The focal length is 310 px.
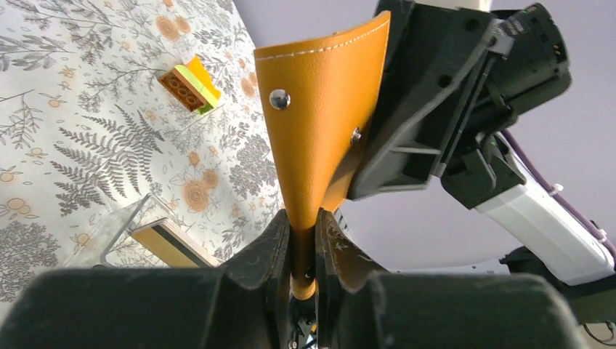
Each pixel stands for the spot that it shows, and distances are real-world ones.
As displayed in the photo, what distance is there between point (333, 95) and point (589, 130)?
28.15 inches

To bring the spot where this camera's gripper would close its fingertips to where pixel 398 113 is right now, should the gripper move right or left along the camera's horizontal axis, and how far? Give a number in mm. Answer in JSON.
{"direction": "right", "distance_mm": 47}

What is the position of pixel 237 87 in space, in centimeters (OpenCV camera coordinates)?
(-13.9, -17.3, 59.8)

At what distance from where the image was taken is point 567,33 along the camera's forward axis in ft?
1.731

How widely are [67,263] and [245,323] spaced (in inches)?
12.64

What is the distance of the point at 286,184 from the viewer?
0.363 ft

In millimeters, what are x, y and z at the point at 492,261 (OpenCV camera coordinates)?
(465, 212, 786)

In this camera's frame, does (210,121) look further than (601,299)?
Yes

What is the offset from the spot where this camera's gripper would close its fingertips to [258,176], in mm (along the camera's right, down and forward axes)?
(-92, -21, 429)

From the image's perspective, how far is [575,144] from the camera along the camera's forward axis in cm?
60.3

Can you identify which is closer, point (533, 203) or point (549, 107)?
point (533, 203)

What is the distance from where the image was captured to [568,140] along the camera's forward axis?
60.4 cm

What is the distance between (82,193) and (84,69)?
14.5 cm

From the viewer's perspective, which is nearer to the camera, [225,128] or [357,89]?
[357,89]

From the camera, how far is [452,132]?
0.183 m

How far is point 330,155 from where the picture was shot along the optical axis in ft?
0.387

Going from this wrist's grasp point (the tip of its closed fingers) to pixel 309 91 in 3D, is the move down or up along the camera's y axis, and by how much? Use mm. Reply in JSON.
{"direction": "up", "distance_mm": 45}

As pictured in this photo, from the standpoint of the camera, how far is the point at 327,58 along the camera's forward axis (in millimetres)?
94

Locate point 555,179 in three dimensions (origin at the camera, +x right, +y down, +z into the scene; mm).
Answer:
(512, 3, 644)

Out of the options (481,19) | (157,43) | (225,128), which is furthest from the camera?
(225,128)

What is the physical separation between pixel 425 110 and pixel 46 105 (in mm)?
354

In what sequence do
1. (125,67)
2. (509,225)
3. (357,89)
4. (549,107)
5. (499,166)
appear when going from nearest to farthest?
1. (357,89)
2. (499,166)
3. (509,225)
4. (125,67)
5. (549,107)

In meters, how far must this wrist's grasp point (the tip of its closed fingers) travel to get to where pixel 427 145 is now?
0.088

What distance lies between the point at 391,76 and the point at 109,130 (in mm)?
325

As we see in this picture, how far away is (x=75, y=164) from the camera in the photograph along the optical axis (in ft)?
1.027

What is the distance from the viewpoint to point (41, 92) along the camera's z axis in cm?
30.6

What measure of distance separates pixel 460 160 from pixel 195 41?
0.467 metres
